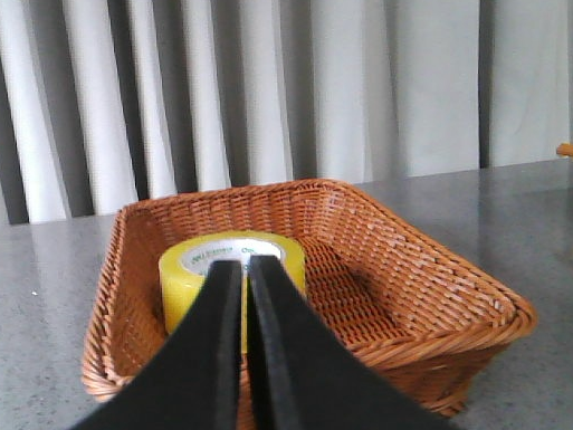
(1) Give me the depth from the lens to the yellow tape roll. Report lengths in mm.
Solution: 402 millimetres
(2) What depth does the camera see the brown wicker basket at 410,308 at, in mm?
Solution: 392 millimetres
